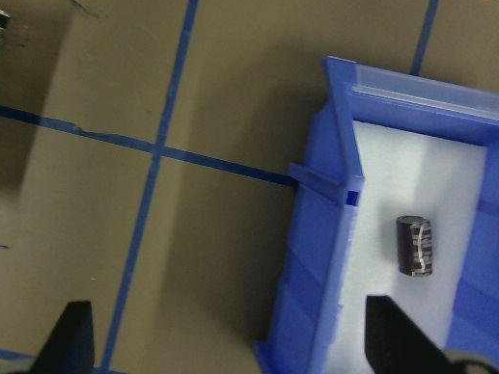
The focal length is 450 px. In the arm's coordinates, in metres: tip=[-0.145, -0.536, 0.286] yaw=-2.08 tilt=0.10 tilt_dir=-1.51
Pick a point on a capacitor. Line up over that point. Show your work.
Capacitor: pixel (414, 229)
Where the gripper would land: (181, 190)
Offset right in the image: about 0.224 m
Offset up in the image: about -0.040 m
Image right, in the arm's axes = (cos(yaw), sin(yaw)) = (cos(-2.08), sin(-2.08)) = (-0.487, -0.873)
Image up, in the arm's axes = (-sin(yaw), cos(yaw)) = (0.873, -0.487)
Move = offset right * image right + offset up * image up = 0.224 * (-0.487, -0.873) + (-0.040) * (0.873, -0.487) = (-0.144, -0.176) m
Goal = tip + move = (-0.145, -0.536) + (-0.144, -0.176) = (-0.289, -0.712) m
Length of the move = sqrt((-0.144)^2 + (-0.176)^2) = 0.227 m
Lined up already (within 0.02 m)? 0.227 >= 0.02, so no
